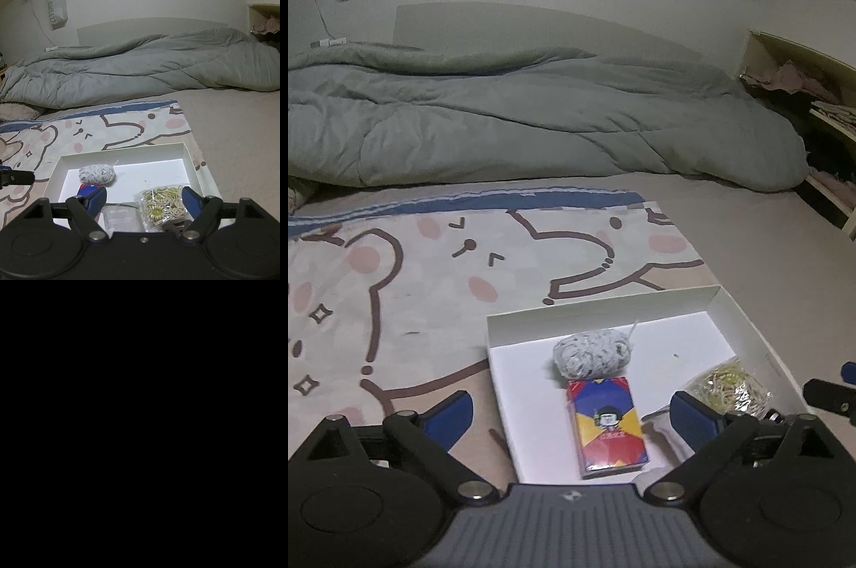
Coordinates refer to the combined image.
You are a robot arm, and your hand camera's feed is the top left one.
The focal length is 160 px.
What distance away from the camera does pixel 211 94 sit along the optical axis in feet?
2.222

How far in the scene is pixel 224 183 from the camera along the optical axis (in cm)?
32.0

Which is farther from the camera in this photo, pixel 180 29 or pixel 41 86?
pixel 180 29

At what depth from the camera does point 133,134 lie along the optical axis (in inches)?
19.57

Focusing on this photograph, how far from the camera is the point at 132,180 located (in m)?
0.350

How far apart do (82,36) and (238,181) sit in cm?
128.8

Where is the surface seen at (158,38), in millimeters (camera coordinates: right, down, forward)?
(118, -677, 909)

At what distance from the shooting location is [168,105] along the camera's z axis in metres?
0.556

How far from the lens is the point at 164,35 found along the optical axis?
0.905m

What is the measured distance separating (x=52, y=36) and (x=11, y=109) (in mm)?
733

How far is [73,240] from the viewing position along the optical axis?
0.155 feet

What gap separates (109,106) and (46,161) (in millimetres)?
340

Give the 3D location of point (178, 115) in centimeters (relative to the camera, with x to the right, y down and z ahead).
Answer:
(12.4, -8.2, 50.7)

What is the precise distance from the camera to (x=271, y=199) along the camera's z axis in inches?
9.95

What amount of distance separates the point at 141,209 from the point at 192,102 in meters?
0.501

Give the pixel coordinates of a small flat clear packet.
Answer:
(120, 217)

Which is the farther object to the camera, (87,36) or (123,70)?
(87,36)

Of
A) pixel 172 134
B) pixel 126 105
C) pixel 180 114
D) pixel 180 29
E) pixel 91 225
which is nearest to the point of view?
pixel 91 225
